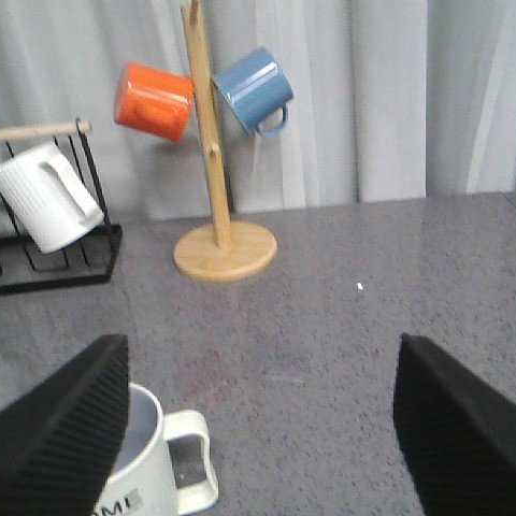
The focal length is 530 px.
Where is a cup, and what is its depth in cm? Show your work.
Position in the image: (37, 182)
Edge pixels: (19, 153), (76, 239)
Size in pixels = √((76 − 19)² + (239 − 153)²) = 103 px
Physical size ≈ 11.0 cm
Depth = focal length × physical size / size in pixels = 530 × 11.0 / 103 = 56.6 cm
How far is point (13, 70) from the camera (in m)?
0.679
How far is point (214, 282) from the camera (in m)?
0.632
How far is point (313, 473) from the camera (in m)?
0.396
